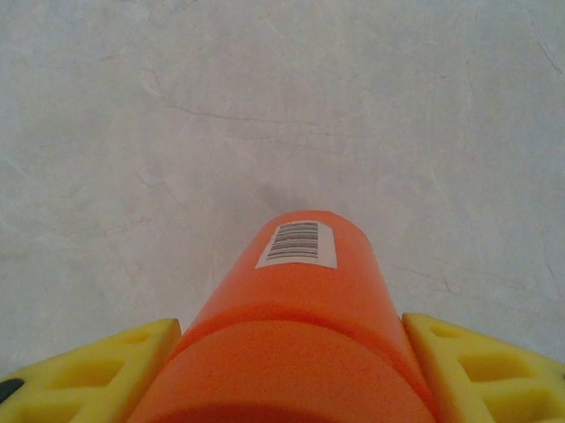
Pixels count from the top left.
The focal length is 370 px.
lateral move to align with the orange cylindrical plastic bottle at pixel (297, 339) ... Right: 0.4cm.
